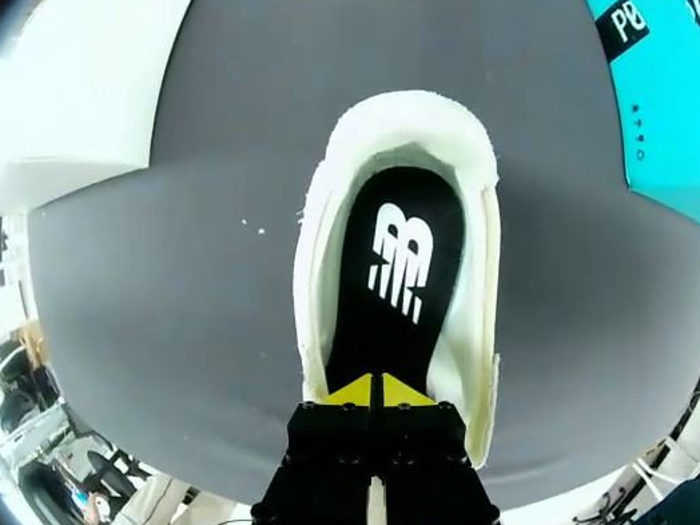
The nearer to the camera, of point 599,144 and point 163,416, is point 599,144.
Along the camera's viewing axis, point 170,331 is 21.0 centimetres out.
Point 412,274 has a depth from the camera of 13.4 centimetres.
Point 571,221 sits 16.1 centimetres from the camera.
From the lens, point 297,106 is about 17.1 centimetres away.
Point 412,274 lies at a distance from point 571,221 of about 14.0 centimetres.
